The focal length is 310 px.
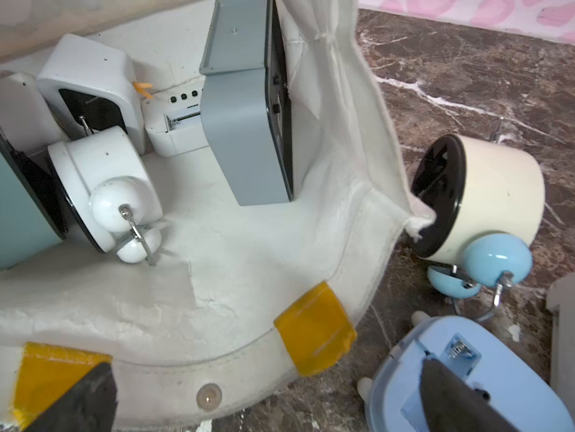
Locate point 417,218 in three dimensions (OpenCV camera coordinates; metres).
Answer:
(0.052, 0.001, 0.133)

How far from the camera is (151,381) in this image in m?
0.17

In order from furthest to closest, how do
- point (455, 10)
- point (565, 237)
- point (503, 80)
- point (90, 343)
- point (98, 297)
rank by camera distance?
point (455, 10) > point (503, 80) > point (565, 237) > point (98, 297) > point (90, 343)

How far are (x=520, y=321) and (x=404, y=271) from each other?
0.09m

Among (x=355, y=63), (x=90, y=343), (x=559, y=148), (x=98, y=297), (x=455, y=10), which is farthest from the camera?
(x=455, y=10)

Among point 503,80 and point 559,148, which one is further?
point 503,80

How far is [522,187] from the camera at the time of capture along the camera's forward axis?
198 mm

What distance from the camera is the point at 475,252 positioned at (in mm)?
196

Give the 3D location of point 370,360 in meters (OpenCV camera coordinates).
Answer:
(0.057, 0.094, 0.230)

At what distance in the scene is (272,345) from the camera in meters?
0.19

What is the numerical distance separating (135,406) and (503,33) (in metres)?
0.51

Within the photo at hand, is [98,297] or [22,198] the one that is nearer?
[22,198]

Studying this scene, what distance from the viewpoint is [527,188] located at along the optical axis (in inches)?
7.81

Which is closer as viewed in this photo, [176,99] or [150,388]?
[150,388]

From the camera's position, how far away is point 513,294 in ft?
0.84

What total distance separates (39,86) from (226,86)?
133 millimetres

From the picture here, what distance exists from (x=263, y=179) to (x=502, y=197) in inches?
5.79

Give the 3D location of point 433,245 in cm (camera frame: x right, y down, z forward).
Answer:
(9.6, 1.8, 21.7)

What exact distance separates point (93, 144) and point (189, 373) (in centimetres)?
15.3

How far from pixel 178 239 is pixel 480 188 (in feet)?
0.71

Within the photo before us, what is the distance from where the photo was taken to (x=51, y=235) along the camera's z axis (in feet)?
0.57

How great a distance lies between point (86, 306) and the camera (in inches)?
6.67

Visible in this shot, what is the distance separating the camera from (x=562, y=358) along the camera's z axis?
218mm
